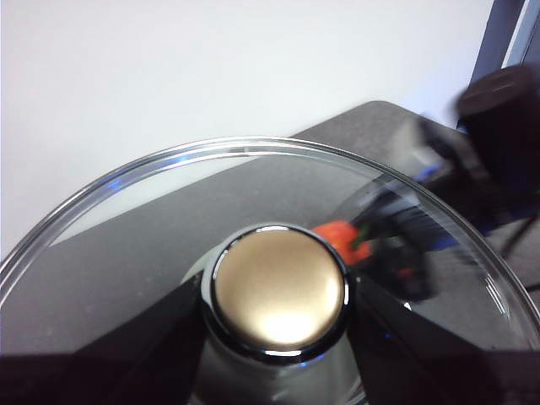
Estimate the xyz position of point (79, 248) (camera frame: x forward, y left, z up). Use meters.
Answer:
(0.676, 0.345, -0.080)

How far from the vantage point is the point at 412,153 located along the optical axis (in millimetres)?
322

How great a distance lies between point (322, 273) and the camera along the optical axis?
0.101m

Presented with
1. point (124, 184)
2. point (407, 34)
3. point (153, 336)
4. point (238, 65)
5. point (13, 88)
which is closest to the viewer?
point (153, 336)

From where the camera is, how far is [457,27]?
1.303m

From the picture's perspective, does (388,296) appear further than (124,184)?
No

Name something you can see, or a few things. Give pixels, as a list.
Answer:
- glass lid (169,219)
- pumpkin (337,239)

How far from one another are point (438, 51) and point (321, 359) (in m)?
1.433

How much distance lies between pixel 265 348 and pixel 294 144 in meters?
0.155

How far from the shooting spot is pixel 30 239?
0.171 m

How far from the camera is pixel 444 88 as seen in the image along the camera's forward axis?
1.476 m

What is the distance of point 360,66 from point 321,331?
109.9 cm

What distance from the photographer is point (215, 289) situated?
98 mm

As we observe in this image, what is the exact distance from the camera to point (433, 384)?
69mm

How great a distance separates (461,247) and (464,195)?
8.2 cm

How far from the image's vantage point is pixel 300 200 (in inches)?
25.26

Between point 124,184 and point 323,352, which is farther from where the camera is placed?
point 124,184

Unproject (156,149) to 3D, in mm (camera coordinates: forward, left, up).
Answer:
(794, 248, 110)
